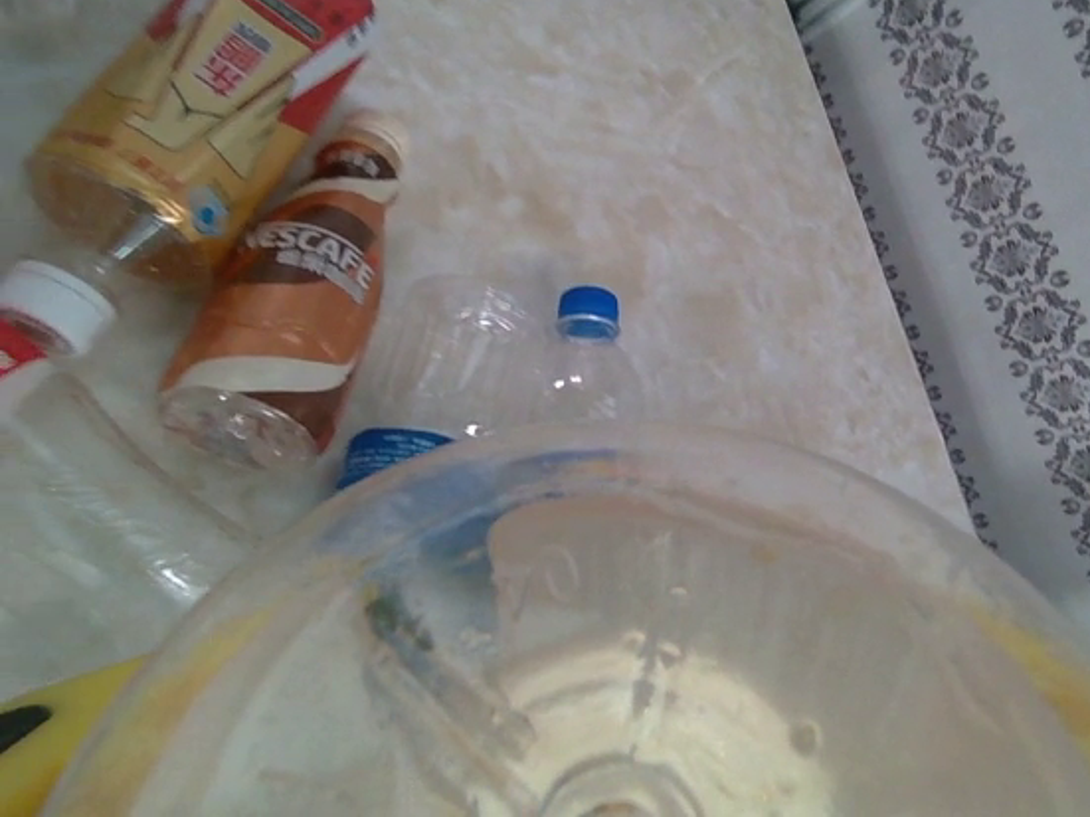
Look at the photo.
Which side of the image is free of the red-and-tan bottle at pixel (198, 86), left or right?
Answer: right
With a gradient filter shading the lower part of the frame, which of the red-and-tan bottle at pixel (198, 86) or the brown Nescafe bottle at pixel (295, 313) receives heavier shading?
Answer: the brown Nescafe bottle
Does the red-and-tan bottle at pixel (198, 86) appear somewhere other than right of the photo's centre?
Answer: yes
